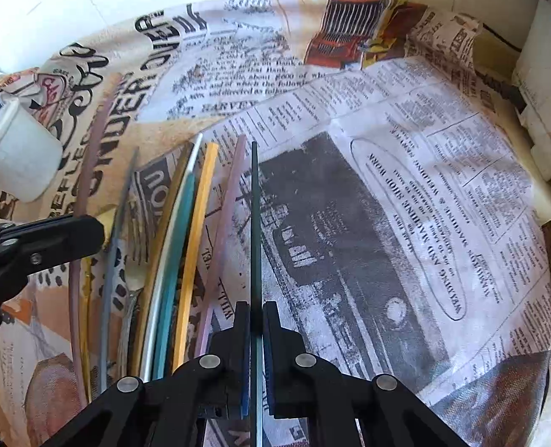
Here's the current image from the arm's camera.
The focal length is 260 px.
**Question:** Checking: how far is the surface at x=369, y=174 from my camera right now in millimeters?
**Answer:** ~156 mm.

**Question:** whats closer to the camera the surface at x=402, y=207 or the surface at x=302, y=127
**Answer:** The surface at x=402, y=207.

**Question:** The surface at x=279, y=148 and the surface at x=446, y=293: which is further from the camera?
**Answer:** The surface at x=279, y=148.

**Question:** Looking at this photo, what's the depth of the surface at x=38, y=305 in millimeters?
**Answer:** ~146 mm.

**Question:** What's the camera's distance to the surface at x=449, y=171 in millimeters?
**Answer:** ~151 mm.

